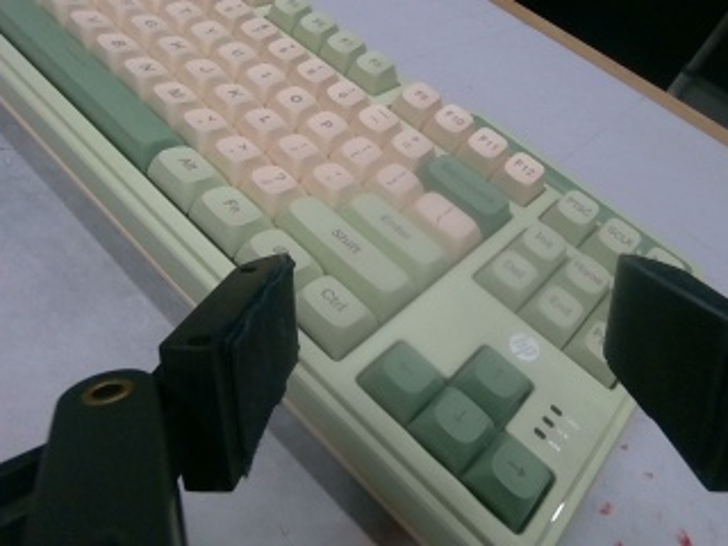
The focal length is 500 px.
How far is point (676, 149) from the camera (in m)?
0.346
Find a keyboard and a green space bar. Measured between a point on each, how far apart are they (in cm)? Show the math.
Keyboard: at (244, 130), depth ≈ 18.6 cm
Green space bar: at (83, 80), depth ≈ 17.6 cm
Gap in the image plane ≈ 5.7 cm
Depth gap = 18.6 − 17.6 = 1.0 cm
Straight-line distance = √(gap in the image plane² + depth gap²) = √(5.7² + 1.0²) = 5.8 cm
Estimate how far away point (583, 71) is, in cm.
38.9
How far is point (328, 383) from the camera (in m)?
0.135
